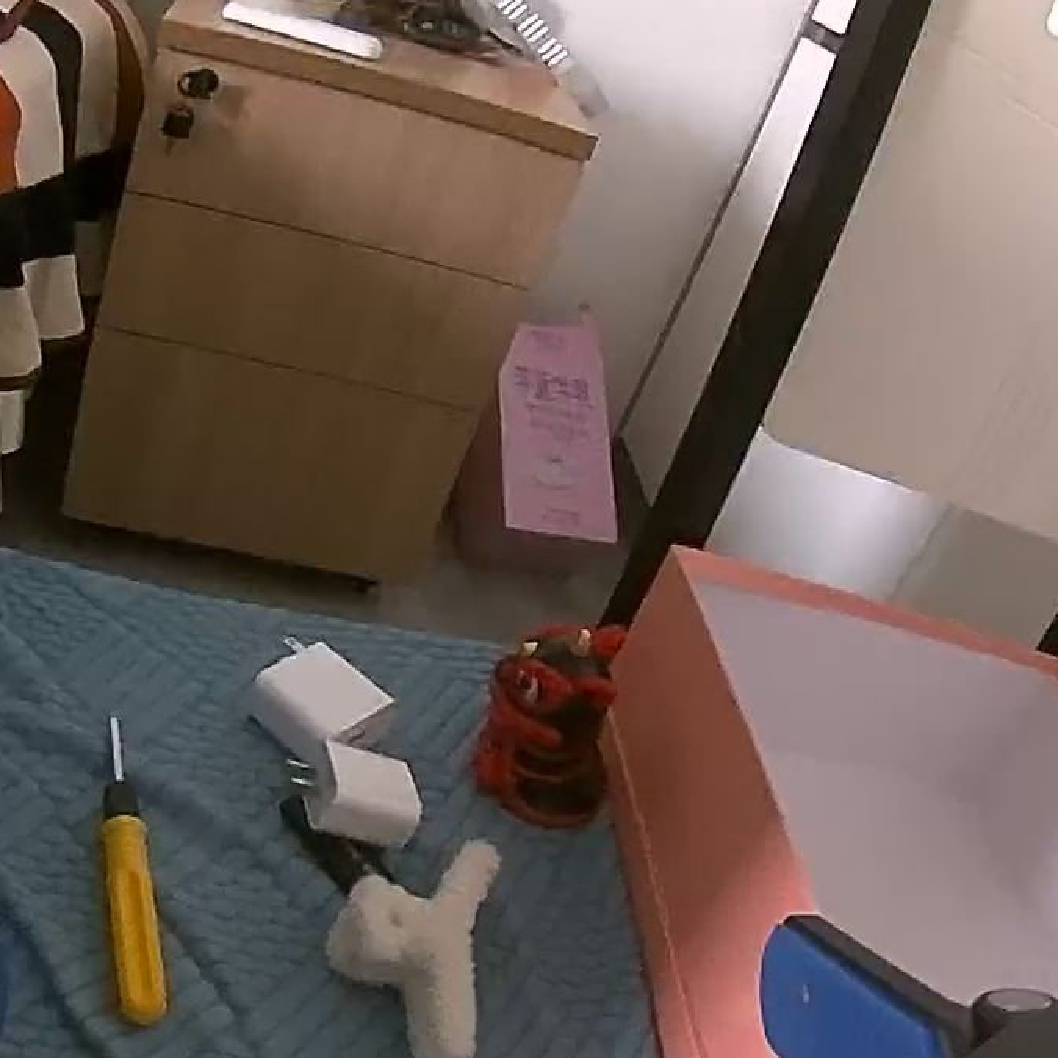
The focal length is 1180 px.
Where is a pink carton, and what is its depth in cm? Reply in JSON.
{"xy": [916, 781], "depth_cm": 70.1}
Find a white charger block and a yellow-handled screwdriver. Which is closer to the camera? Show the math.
White charger block: pixel (315, 697), depth ~ 56.0 cm
Yellow-handled screwdriver: pixel (124, 839), depth ~ 48.1 cm
Depths: 48.1 < 56.0
Closer: yellow-handled screwdriver
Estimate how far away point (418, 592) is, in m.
1.39
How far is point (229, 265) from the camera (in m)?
1.06
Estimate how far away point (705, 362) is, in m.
1.49
